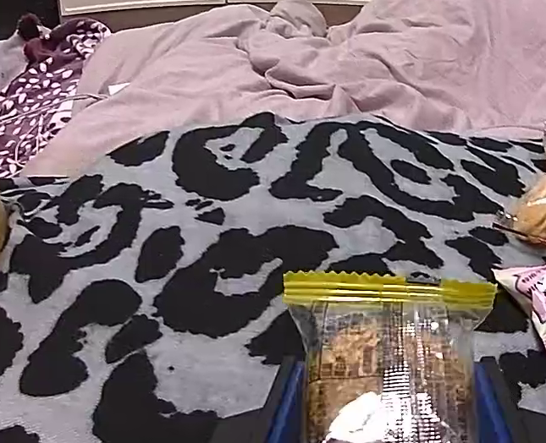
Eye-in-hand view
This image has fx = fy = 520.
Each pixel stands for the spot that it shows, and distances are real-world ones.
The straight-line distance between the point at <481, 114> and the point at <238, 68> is 14.7 inches.
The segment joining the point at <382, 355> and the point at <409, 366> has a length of 0.3 inches.
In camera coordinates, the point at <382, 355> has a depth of 4.8 inches.
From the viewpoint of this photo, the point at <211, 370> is 7.1 inches away.
